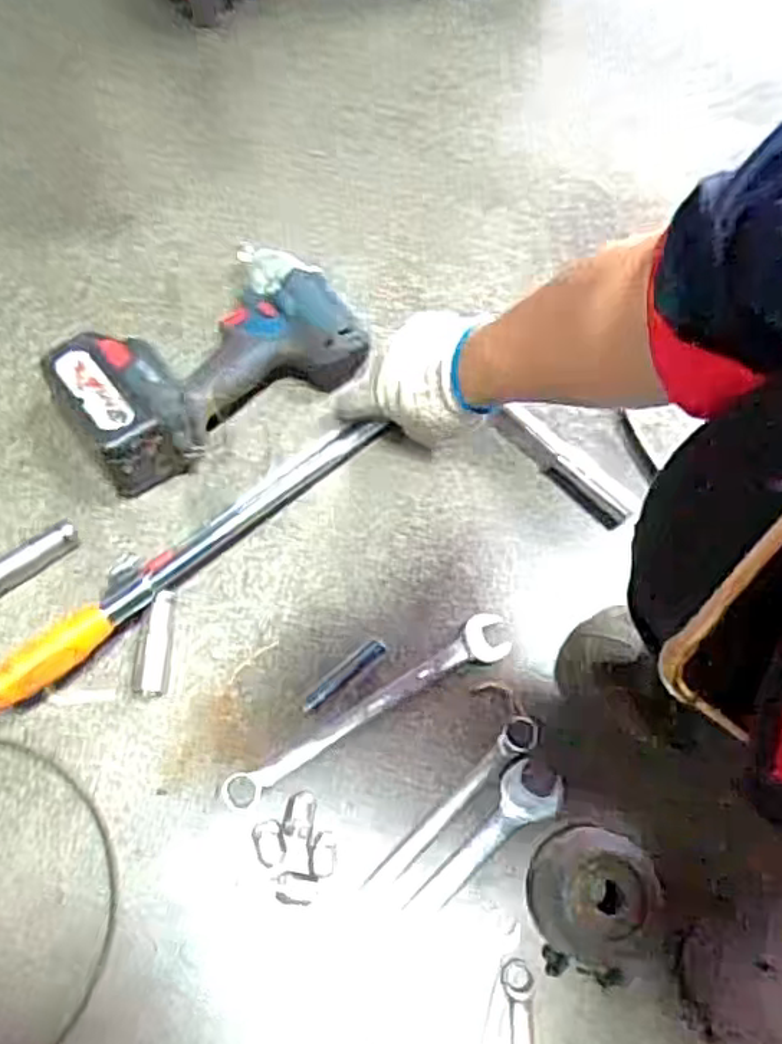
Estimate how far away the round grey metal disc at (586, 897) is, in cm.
57.2
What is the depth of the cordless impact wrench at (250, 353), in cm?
68.1
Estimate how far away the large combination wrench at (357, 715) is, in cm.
62.1
